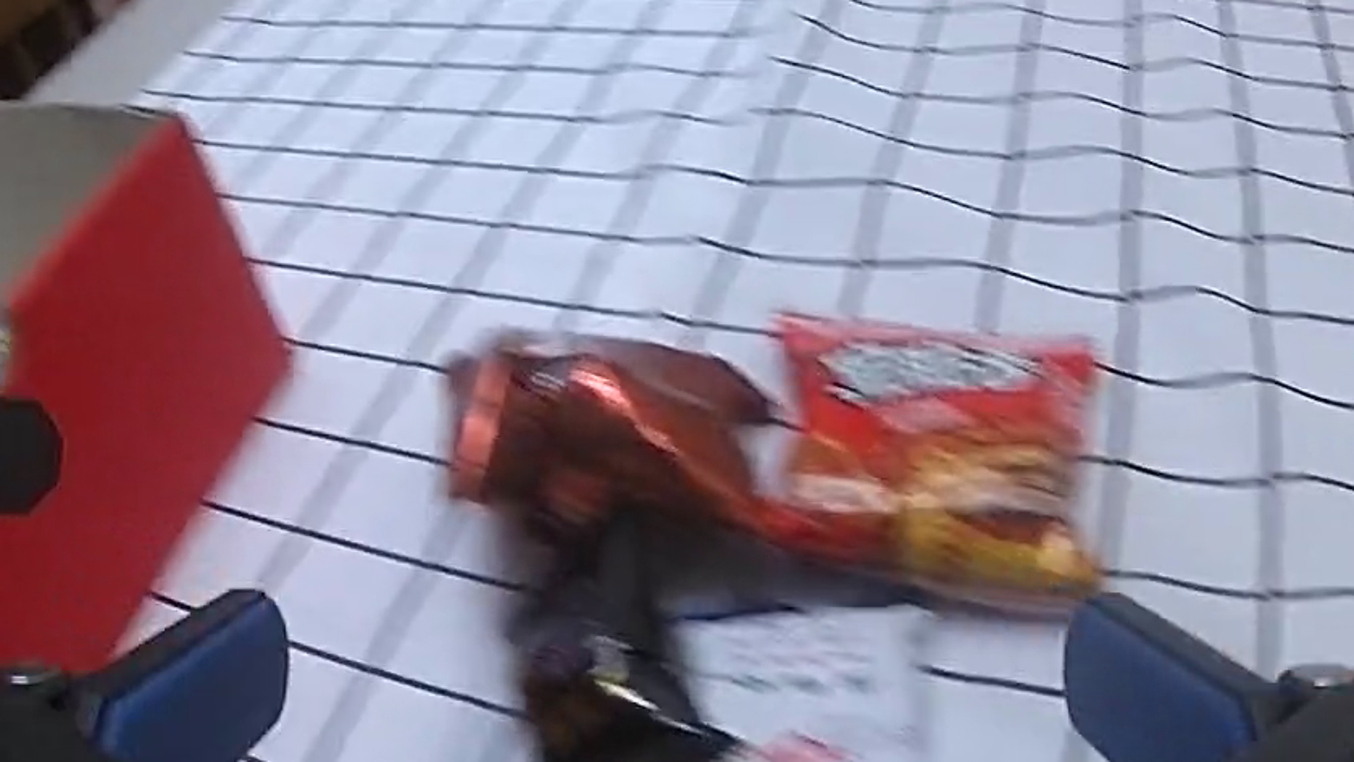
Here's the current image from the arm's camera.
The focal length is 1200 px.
the red chip bag @ (935, 451) measured width (mm)	76
the red chip bag @ (935, 451) ↔ the box @ (75, 233) distance (mm)	245
depth reading for the red chip bag @ (935, 451) (mm)	311
